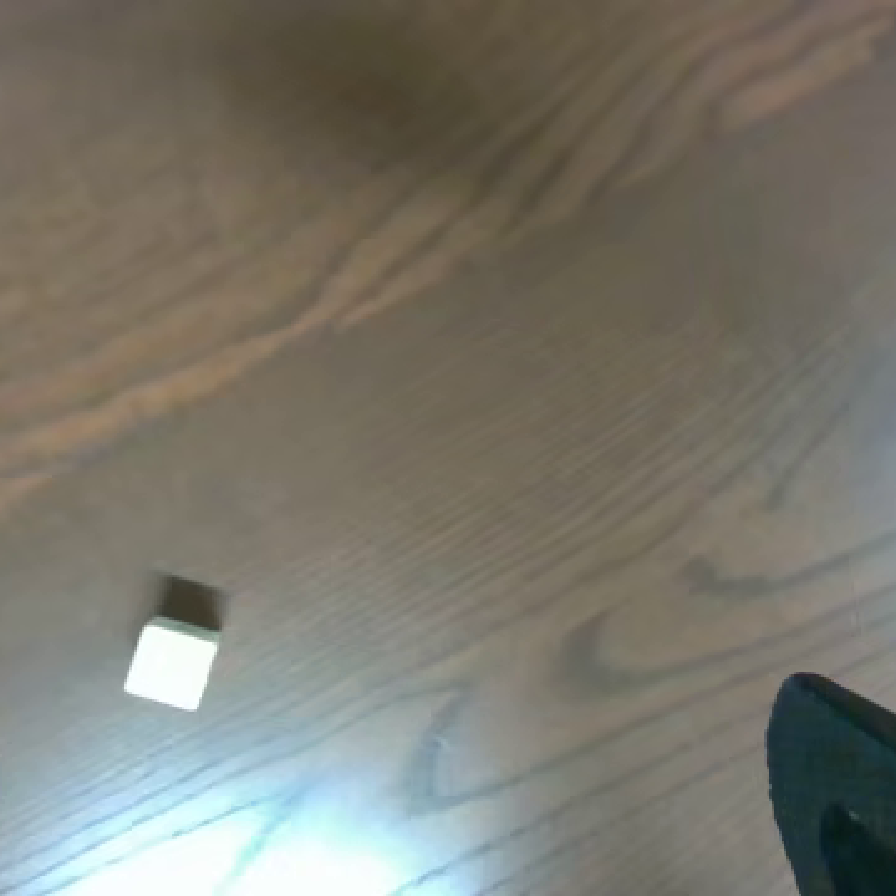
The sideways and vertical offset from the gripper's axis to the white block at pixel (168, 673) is 8 centimeters to the left and 16 centimeters down.
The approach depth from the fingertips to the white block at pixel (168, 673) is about 20 centimeters.
